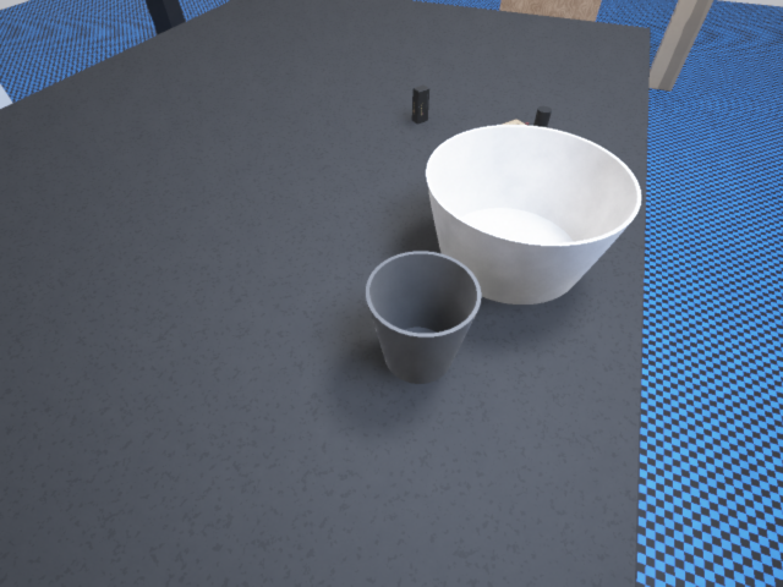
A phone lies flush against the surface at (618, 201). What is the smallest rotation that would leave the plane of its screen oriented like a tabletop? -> ~78 degrees
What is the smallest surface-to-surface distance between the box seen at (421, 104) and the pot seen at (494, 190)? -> ~21cm
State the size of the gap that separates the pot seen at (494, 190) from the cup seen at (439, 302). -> ~3cm
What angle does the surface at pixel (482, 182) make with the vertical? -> ~13 degrees
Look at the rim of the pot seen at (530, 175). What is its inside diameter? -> ~19cm
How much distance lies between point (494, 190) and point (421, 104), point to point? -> ~23cm
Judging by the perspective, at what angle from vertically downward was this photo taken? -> ~42 degrees
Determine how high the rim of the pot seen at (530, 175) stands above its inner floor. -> ~9cm
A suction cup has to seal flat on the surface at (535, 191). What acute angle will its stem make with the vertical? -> ~77 degrees
